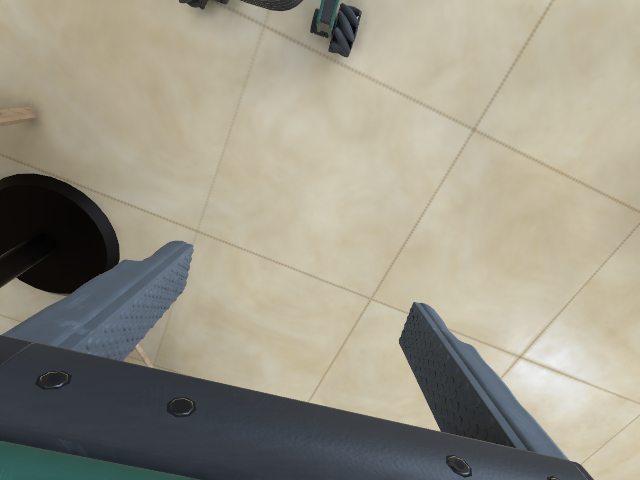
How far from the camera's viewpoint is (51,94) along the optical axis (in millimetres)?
1139

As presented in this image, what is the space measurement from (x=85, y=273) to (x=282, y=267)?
0.739 metres

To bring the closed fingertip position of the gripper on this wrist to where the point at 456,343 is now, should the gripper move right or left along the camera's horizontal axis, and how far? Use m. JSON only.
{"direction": "right", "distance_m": 0.064}

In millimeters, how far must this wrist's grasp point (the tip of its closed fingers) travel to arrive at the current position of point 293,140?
1062

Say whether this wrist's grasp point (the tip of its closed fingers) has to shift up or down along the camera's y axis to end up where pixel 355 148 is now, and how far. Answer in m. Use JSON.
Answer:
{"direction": "up", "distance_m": 0.324}

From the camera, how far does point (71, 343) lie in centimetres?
8.6

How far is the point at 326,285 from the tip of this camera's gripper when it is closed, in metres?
1.244

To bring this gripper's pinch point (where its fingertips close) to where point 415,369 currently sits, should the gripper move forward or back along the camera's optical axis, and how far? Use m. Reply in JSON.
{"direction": "back", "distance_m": 0.021}

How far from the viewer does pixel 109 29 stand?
1059 millimetres

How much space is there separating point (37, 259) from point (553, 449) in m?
1.536

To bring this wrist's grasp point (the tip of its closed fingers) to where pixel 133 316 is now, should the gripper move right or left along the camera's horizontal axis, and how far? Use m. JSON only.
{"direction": "left", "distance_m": 0.049}

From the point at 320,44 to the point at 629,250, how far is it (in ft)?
4.250

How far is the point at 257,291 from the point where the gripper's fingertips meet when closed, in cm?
128.7

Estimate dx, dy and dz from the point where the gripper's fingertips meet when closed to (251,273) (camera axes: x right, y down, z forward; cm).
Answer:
(-25.1, 10.0, 121.9)

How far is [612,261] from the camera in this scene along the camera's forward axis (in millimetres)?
1349

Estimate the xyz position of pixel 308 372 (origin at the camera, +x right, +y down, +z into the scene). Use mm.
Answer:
(-50, 581, 1614)

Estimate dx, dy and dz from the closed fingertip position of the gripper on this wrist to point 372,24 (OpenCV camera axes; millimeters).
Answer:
(158, -637, 857)

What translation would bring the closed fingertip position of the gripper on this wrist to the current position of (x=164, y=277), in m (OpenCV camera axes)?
(-0.049, -0.013, -0.044)

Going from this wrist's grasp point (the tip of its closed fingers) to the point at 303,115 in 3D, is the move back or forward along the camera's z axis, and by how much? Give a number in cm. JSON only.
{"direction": "forward", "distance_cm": 96.7}

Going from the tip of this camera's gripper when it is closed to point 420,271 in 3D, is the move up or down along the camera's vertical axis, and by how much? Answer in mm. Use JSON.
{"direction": "down", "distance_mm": 91}
